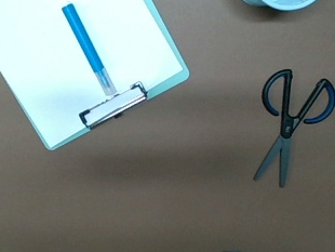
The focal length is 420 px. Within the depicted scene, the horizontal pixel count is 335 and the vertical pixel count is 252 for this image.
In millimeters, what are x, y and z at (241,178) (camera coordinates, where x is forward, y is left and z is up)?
(600, -102, -74)

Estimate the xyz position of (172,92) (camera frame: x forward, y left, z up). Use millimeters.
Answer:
(564, -5, 45)

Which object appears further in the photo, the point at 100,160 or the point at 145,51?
the point at 100,160

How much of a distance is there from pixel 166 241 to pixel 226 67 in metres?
0.264

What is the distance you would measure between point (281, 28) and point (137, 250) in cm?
36.9

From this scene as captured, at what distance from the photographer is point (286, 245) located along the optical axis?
630mm

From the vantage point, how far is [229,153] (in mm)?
591

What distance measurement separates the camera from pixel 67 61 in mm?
543

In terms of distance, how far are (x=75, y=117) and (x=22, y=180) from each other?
0.123 metres

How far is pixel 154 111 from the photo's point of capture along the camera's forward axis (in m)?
0.569

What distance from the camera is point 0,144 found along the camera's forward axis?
0.566m

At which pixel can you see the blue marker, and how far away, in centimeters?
(85, 47), 52.8 centimeters

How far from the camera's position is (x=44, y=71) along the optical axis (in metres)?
0.544

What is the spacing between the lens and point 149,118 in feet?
1.874

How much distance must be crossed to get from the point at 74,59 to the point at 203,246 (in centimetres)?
32.5

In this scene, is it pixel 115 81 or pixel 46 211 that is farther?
pixel 46 211

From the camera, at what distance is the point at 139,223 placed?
0.609m
